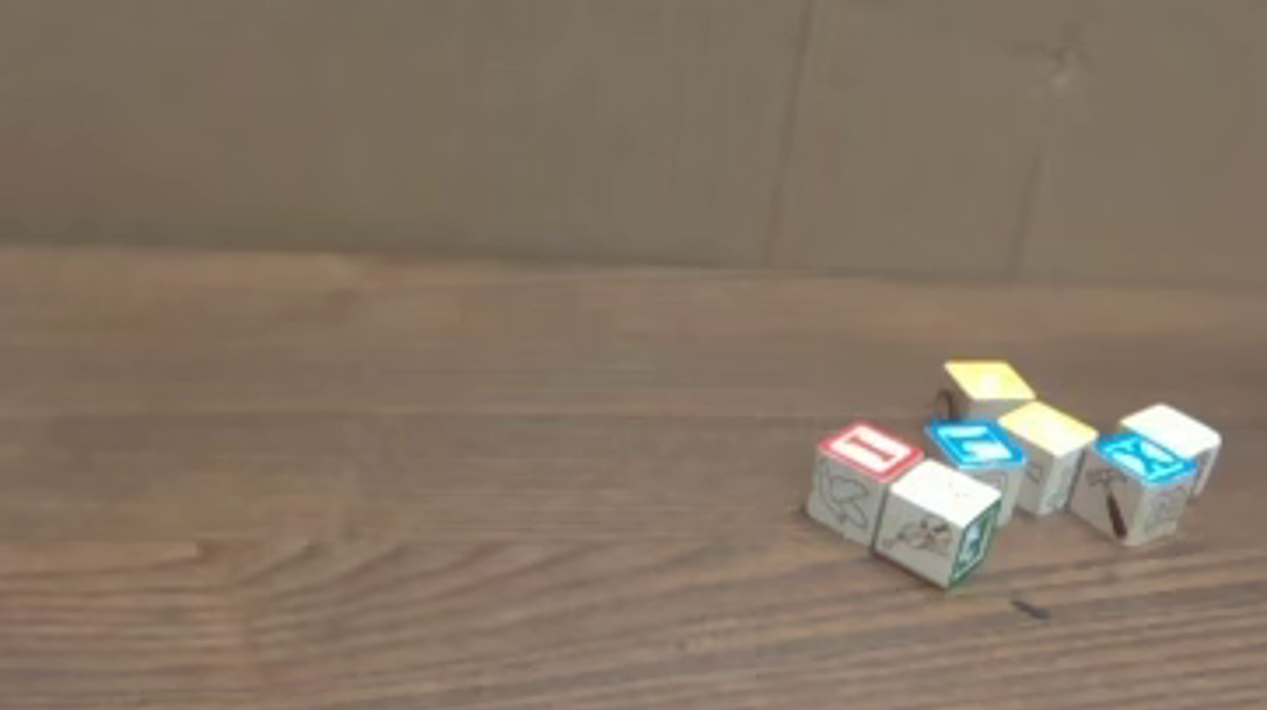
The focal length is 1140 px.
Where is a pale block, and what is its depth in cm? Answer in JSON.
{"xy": [936, 529], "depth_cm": 39.4}
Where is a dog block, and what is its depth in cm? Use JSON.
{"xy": [1139, 477], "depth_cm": 42.4}
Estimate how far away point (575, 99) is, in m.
0.588
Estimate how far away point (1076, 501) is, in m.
0.448
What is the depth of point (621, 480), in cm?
44.1
